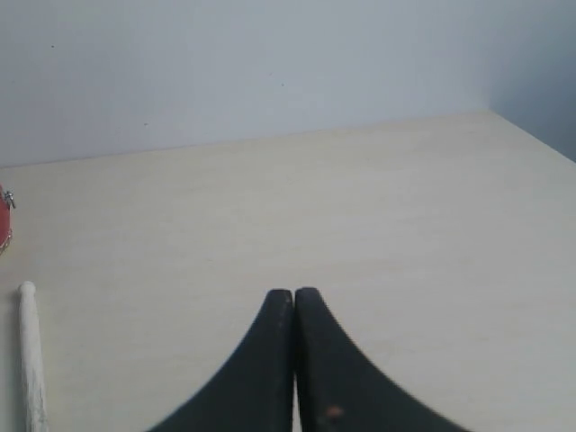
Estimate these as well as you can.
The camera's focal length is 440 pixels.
Query: Measured only along the gripper's pointing direction, how far away from the fingertips is the drumstick at pixel <32, 373>? Report lengths in millimeters.
Result: 170 millimeters
Query: The gripper must shift which way to line up with the drumstick at pixel <32, 373>, left or right?
Result: Left
